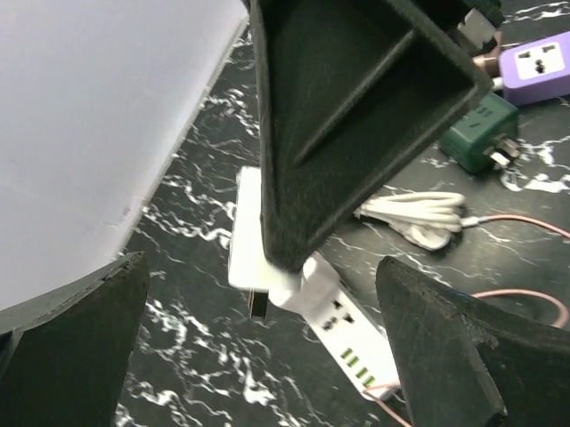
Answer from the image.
Tell me the distance from the camera to the point at [302, 378]. Give it in mm. A rough figure will do.
=> Maybe 406 millimetres.
Tell me the distance from the viewpoint to the point at [129, 130]. Give it in mm. A rough figure will do.
=> Depth: 623 millimetres.
Find the depth of the point at [265, 142]. Give it in mm. A rough figure will do.
=> Its depth is about 115 millimetres.
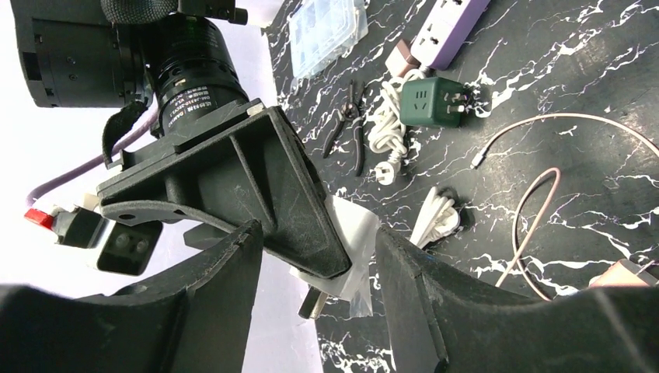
Tell me the distance from the camera to the point at [29, 165]. Give it in mm. A rough figure will do.
=> Maybe 622 millimetres.
Tell me the distance from the viewpoint to the point at [61, 256]. Give it in mm. A rough figure will do.
=> Depth: 596 millimetres.
Find the depth of the point at [367, 158]. Give it in mm. A rough figure will do.
=> Its depth is about 587 millimetres.
